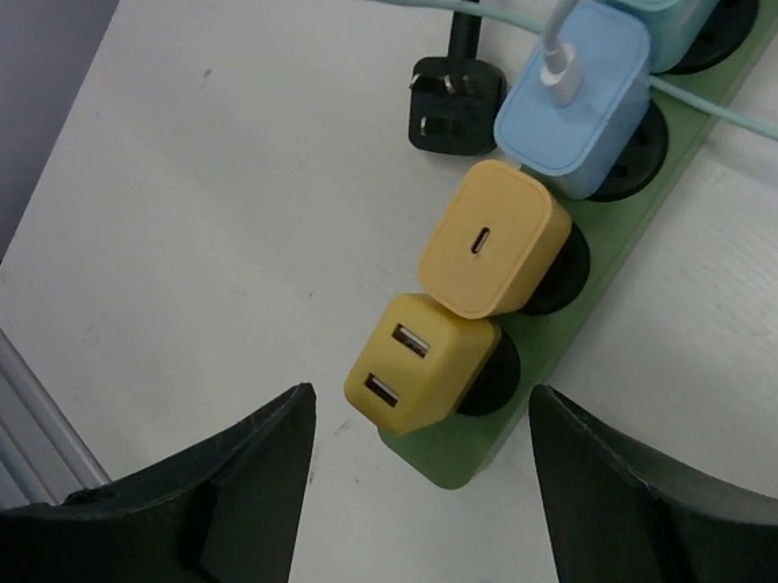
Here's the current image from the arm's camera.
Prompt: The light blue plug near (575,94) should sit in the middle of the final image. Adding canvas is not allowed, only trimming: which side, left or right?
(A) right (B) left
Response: B

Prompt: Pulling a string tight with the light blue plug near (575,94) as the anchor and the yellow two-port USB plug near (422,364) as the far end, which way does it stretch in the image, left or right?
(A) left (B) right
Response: A

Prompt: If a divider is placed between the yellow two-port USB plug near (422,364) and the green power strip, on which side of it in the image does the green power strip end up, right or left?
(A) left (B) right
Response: B

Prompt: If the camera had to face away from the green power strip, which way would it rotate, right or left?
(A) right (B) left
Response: B

